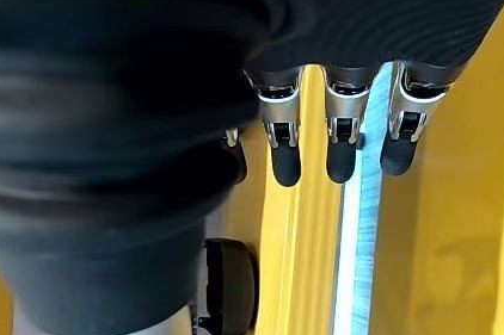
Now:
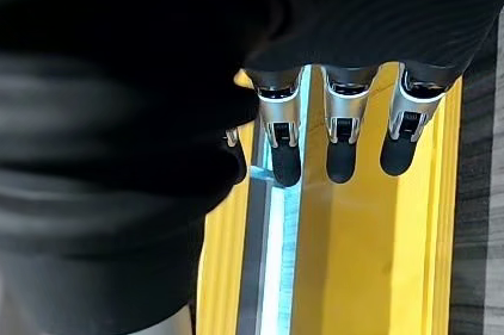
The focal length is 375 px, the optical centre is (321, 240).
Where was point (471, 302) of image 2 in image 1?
out of view
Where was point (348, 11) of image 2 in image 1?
on the gripper
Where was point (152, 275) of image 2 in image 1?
on the gripper
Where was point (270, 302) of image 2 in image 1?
[346, 269]
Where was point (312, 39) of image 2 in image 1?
on the gripper
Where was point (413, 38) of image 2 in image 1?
on the gripper
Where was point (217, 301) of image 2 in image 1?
[310, 257]
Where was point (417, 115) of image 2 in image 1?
on the gripper
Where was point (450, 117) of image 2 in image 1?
out of view
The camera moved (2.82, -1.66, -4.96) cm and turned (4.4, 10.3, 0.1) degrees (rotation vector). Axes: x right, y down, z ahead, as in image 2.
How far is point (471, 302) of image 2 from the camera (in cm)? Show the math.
Same point in image 1: out of view, so can't triangulate
Depth by eye ~ 56.7 cm
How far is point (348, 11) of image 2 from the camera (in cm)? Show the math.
Same point in image 1: it moves with the camera, so can't triangulate
Depth by eye ~ 6.7 cm
